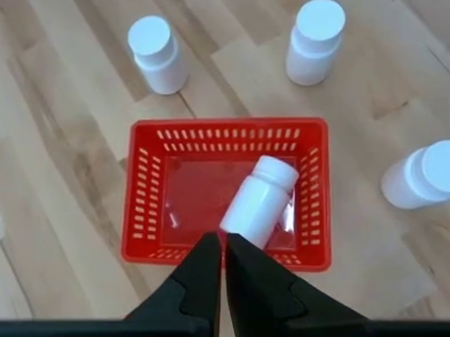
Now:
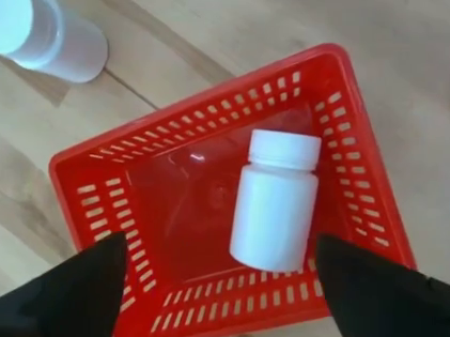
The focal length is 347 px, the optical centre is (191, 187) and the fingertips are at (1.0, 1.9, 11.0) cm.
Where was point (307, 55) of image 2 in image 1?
[306, 119]
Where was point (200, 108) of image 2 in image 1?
[237, 128]
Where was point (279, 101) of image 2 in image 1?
[281, 148]
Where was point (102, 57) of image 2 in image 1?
[180, 83]
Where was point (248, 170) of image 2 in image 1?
[250, 176]
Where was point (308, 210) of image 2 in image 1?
[279, 212]
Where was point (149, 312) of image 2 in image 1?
[147, 248]
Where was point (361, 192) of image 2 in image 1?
[313, 217]
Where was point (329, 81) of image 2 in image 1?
[313, 141]
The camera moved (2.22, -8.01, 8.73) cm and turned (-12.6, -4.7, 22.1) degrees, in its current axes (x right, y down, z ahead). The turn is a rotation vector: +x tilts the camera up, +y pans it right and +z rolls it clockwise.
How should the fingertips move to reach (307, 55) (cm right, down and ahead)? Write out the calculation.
Same point in image 1: (306, 119)
Lens distortion: small
Corrected for the turn = (306, 119) rotated by (12.6, 4.7, -22.1) degrees = (295, -17)
Shift in y = -17 - 55 = -72 px
Pixels from centre = -17 - 187 = -204 px
Depth = (focal length × move down - pixels from centre × move ahead) / shift = (347 × (-8.01) - (-204) × 8.73) / (-72) = (-2779.47 - (-1780.92)) / (-72) = -998.55 / (-72) = 13.9 cm
Right of the camera = (x - centre x) × depth / focal length = (307 - 191) × 13.9 / 347 = 4.6 cm
Down from the camera = (y - centre y) × depth / focal length = (55 - 187) × 13.9 / 347 = -5.3 cm
Offset = (right, down, depth) - fingertips = (4.6, -5.3, 13.9) - (1.0, 1.9, 11.0) = (3.6, -7.2, 2.9) cm
Between the fingers? no
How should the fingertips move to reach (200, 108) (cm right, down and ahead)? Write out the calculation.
Same point in image 1: (237, 128)
Lens distortion: small
Corrected for the turn = (237, 128) rotated by (12.6, 4.7, -22.1) degrees = (227, 25)
Shift in y = 25 - 108 = -83 px
Pixels from centre = 25 - 187 = -162 px
Depth = (focal length × move down - pixels from centre × move ahead) / shift = (347 × (-8.01) - (-162) × 8.73) / (-83) = (-2779.47 - (-1414.26)) / (-83) = -1365.21 / (-83) = 16.4 cm
Right of the camera = (x - centre x) × depth / focal length = (200 - 191) × 16.4 / 347 = 0.4 cm
Down from the camera = (y - centre y) × depth / focal length = (108 - 187) × 16.4 / 347 = -3.7 cm
Offset = (right, down, depth) - fingertips = (0.4, -3.7, 16.4) - (1.0, 1.9, 11.0) = (-0.6, -5.6, 5.4) cm
Between the fingers? no
